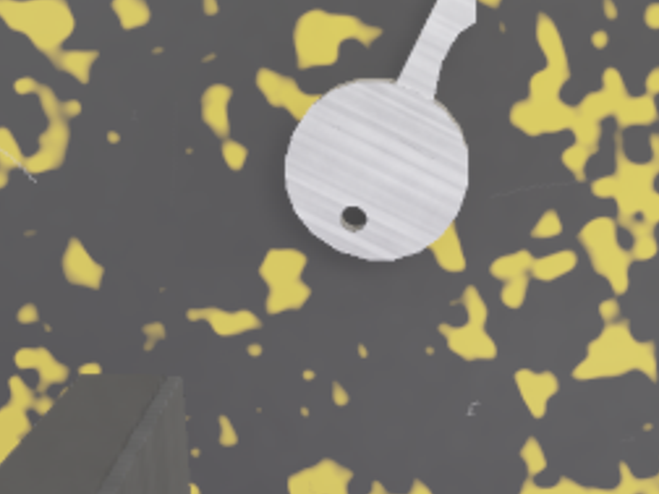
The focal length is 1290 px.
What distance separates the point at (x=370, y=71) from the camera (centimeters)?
18.5 centimetres
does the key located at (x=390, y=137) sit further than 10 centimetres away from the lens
Yes
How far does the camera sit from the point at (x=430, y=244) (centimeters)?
19.1 centimetres
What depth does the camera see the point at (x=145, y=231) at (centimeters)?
19.6 centimetres
